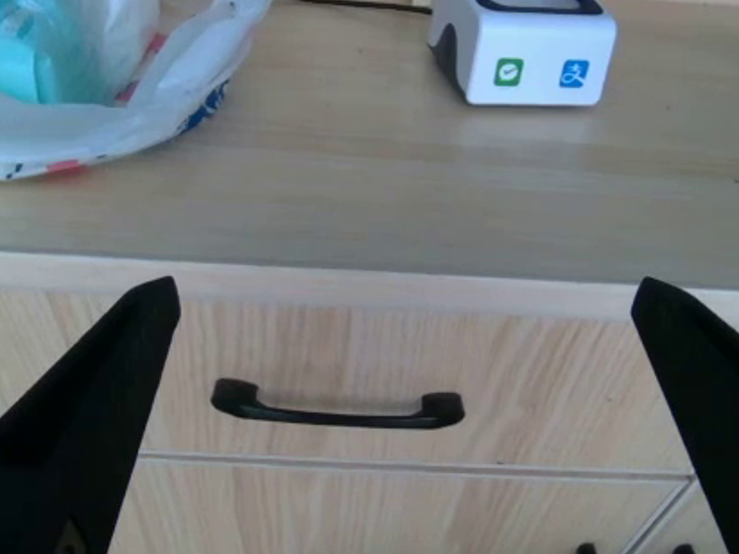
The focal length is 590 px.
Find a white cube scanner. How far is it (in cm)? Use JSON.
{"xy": [521, 40], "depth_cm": 35.8}
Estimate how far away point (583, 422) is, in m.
0.33
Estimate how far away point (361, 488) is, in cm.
37.1
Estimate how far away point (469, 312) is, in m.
0.27
